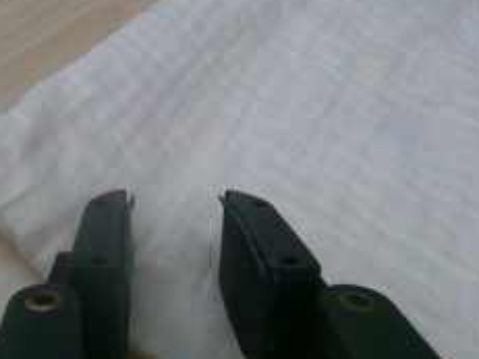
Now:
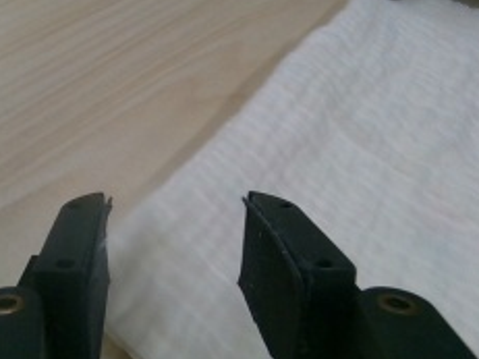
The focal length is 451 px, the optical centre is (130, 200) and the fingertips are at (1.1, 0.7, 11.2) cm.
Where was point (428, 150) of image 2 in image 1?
[403, 34]
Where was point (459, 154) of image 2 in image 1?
[442, 38]
